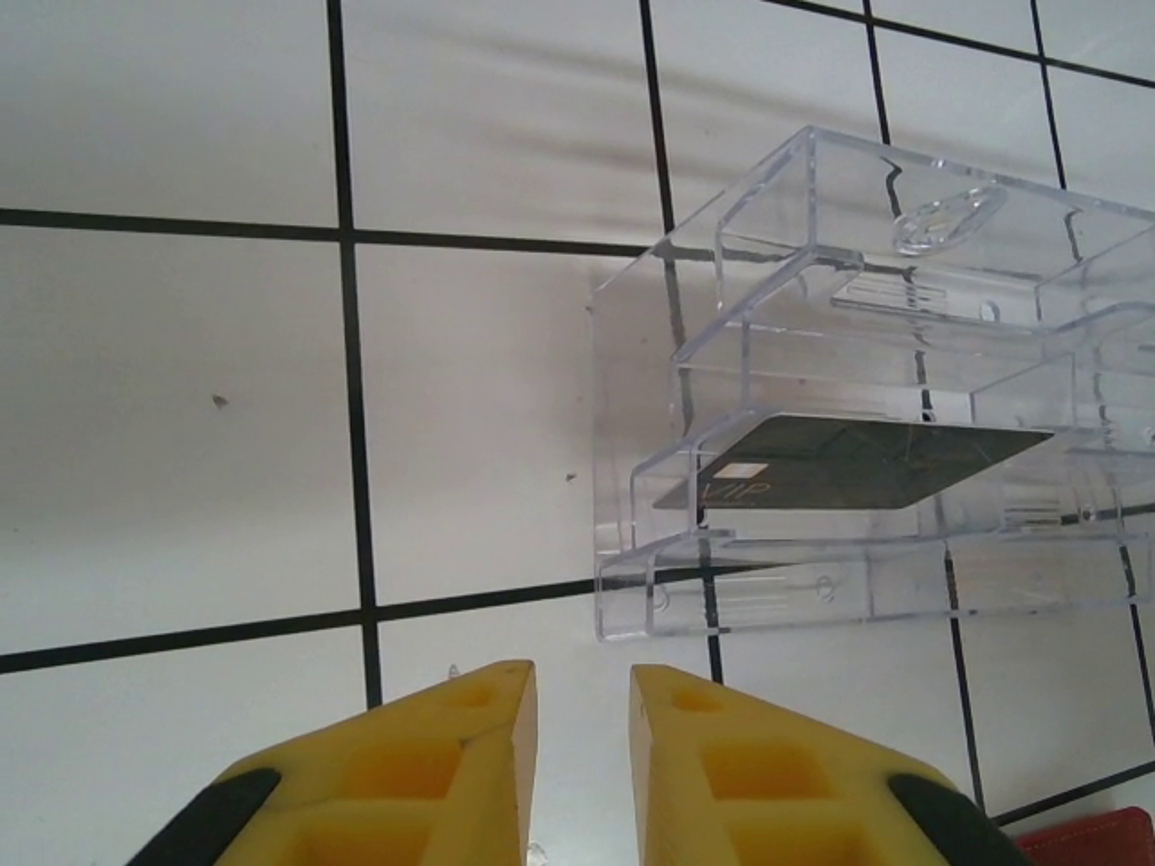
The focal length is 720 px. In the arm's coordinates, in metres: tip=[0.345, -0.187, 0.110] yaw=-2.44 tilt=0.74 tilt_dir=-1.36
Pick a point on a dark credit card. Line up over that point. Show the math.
Dark credit card: at (867, 466)
Going straight down, the gripper lands at: (428, 630)
Error right in the picture ≈ 0.094 m
Error up in the picture ≈ 0.041 m
Picture right, in the arm's axes = (cos(yaw), sin(yaw)) = (cos(-2.44), sin(-2.44)) = (-0.764, -0.645)
Picture up, in the arm's axes = (-sin(yaw), cos(yaw)) = (0.645, -0.764)
Move = error right × picture right + error up × picture up = 0.094 × (-0.764, -0.645) + 0.041 × (0.645, -0.764) = (-0.045, -0.092) m
Goal = tip + move = (0.345, -0.187) + (-0.045, -0.092) = (0.300, -0.279) m
Distance to move = √((-0.045)² + (-0.092)²) = 0.102 m
Lined up already (within 0.02 m)? 0.102 ≥ 0.02, so no
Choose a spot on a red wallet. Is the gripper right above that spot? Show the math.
Red wallet: at (1096, 841)
Going straight down, the gripper lands at: (428, 630)
Error right in the picture ≈ 0.248 m
Error up in the picture ≈ -0.084 m
Picture right, in the arm's axes = (cos(yaw), sin(yaw)) = (cos(-2.44), sin(-2.44)) = (-0.764, -0.645)
Picture up, in the arm's axes = (-sin(yaw), cos(yaw)) = (0.645, -0.764)
Move = error right × picture right + error up × picture up = 0.248 × (-0.764, -0.645) + (-0.084) × (0.645, -0.764) = (-0.244, -0.096) m
Goal = tip + move = (0.345, -0.187) + (-0.244, -0.096) = (0.101, -0.283) m
Distance to move = √((-0.244)² + (-0.096)²) = 0.262 m
Lined up (within 0.02 m)? 0.262 ≥ 0.02, so no
